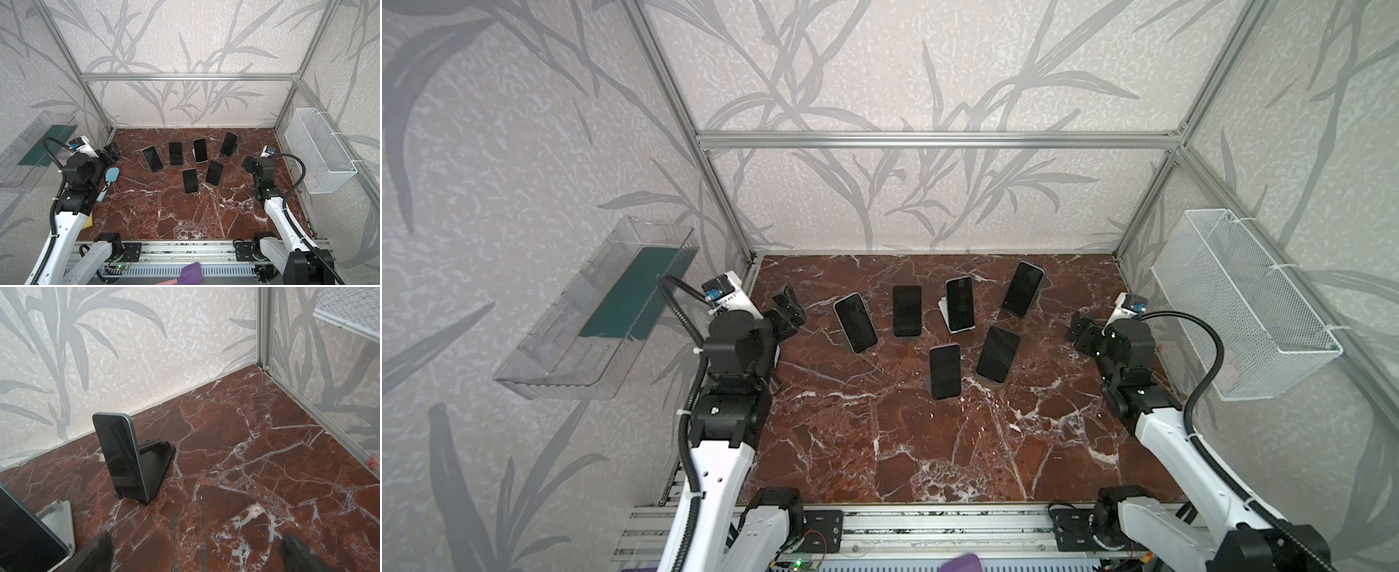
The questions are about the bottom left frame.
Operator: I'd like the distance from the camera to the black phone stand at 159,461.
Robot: Approx. 37.4 centimetres.
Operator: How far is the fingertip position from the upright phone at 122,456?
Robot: Approx. 22.2 centimetres.
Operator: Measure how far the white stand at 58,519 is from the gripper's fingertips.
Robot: Approx. 37.3 centimetres.
